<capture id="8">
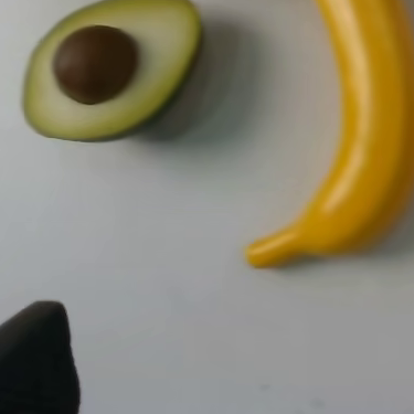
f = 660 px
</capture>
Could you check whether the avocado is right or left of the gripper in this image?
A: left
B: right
A
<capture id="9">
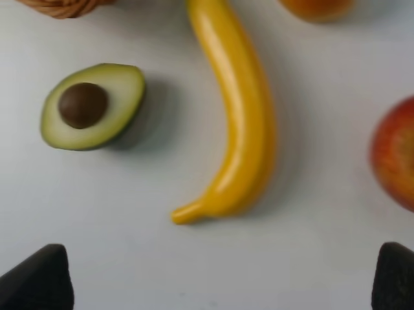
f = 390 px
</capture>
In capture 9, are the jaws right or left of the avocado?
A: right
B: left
A
